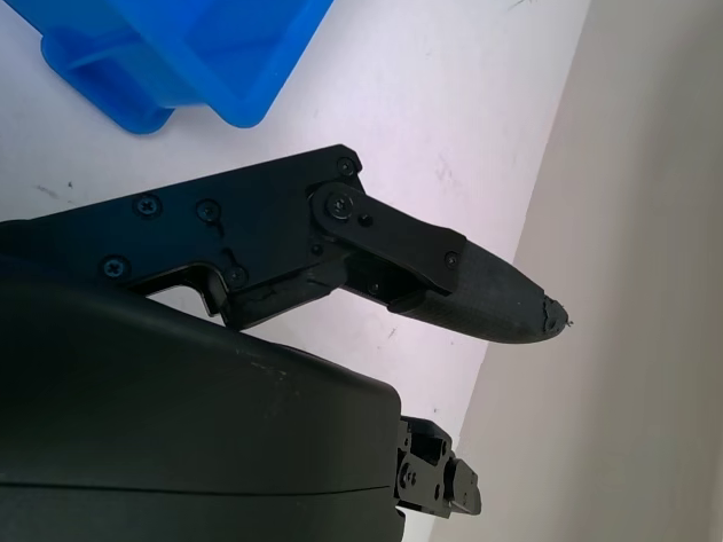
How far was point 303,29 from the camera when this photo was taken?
0.102m

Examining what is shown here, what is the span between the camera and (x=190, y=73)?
78 mm

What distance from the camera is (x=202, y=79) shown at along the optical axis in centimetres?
8.0

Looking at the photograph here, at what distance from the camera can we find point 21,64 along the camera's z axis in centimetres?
10.0

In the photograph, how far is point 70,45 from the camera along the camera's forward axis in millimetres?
98

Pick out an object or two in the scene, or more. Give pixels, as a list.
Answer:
- blue tray [189,53]
- white table [431,123]

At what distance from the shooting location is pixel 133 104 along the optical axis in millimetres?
113
